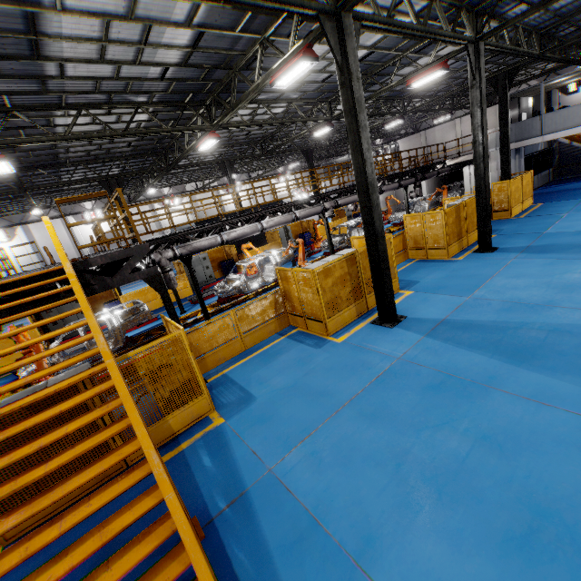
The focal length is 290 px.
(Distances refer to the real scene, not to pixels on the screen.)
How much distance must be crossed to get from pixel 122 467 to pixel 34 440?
2.72 metres

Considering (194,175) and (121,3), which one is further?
(194,175)

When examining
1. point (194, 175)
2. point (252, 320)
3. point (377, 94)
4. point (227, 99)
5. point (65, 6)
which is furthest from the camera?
point (194, 175)

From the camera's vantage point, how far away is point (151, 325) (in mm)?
15148

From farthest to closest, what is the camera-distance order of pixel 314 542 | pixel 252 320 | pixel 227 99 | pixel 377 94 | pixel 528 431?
pixel 377 94, pixel 227 99, pixel 252 320, pixel 528 431, pixel 314 542

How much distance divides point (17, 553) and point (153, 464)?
5.72 ft

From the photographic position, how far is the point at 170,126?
47.5 feet

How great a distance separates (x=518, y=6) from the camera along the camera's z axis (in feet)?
37.2

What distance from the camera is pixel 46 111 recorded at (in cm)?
967

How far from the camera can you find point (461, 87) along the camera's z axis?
58.6 feet

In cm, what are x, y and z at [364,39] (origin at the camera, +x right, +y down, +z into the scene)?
(277, -938, 1086)

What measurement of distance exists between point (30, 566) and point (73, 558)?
110 inches

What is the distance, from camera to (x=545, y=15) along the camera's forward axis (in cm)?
1308

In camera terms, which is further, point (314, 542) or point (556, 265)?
point (556, 265)

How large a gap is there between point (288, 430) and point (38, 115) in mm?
13274

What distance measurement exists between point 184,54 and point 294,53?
346 centimetres

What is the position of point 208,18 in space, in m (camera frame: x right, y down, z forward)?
(-2.13, -7.06, 7.54)

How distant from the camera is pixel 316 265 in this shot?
912cm

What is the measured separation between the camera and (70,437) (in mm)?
5410

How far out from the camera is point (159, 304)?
18.4 m

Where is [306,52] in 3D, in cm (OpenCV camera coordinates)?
(42, -636, 775)

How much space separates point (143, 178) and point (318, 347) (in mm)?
22673

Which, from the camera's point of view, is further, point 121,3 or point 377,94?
point 377,94
